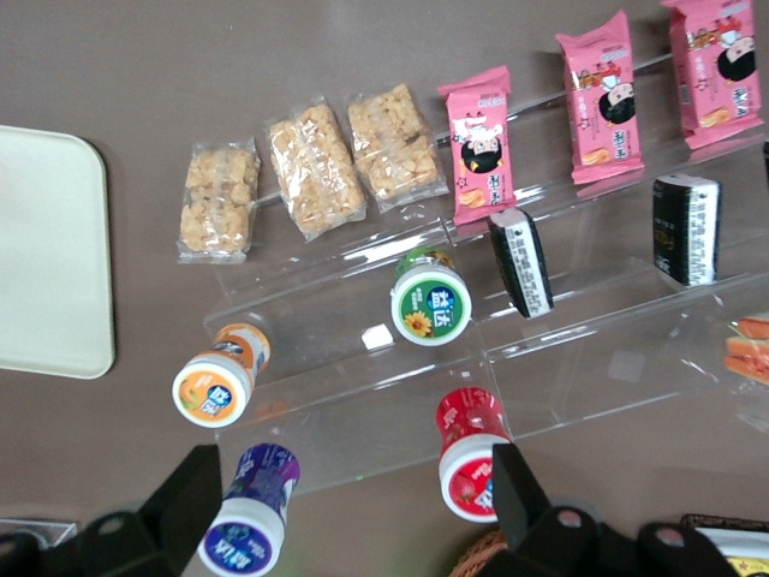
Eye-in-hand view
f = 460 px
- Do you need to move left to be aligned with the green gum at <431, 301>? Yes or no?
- No.
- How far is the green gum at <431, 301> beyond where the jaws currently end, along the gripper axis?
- 166 millimetres.
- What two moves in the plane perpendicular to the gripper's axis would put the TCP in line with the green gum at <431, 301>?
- 37 millimetres right / 24 millimetres up.
